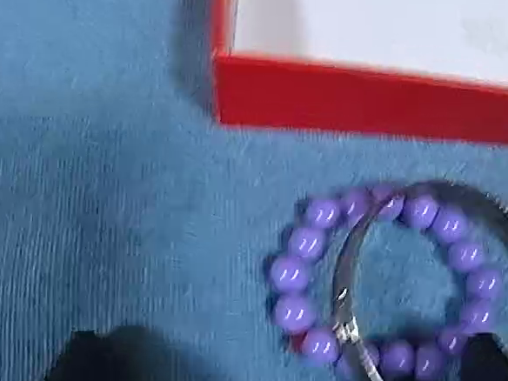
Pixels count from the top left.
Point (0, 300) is 0.0 cm above the table.
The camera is 12.5 cm above the table.
